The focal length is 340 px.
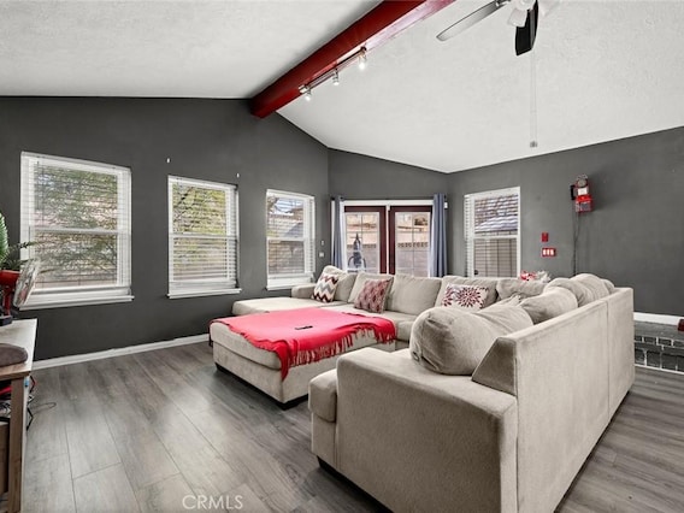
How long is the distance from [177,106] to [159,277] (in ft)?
7.12

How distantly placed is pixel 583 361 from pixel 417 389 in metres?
0.98

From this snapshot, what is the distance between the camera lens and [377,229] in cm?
642

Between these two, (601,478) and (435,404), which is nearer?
(435,404)

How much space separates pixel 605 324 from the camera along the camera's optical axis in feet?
6.53

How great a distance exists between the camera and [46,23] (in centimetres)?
248

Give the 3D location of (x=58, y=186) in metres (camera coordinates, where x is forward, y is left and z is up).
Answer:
(3.70, 2.95, 0.73)

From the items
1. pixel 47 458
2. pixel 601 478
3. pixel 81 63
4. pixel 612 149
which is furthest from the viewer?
pixel 612 149

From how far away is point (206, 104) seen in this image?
4.67 meters

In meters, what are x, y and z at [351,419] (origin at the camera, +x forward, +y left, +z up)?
(1.60, -0.04, -0.76)

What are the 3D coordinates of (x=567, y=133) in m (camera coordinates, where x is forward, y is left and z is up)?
(4.58, -3.12, 1.70)

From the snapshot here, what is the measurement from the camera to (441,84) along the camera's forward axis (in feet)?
12.6

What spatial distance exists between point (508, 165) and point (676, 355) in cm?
369

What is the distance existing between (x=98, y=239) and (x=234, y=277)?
1679 mm

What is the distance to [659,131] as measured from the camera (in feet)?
14.0

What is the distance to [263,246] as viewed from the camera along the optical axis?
5.26 m

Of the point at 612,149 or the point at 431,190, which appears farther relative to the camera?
the point at 431,190

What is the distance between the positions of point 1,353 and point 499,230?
20.6 ft

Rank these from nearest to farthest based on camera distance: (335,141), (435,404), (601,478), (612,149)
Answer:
(435,404) < (601,478) < (612,149) < (335,141)

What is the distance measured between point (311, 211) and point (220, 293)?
2.08 meters

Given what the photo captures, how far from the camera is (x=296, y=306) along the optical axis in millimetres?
4381

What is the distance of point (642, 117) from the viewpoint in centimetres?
399

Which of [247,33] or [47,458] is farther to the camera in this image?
[247,33]
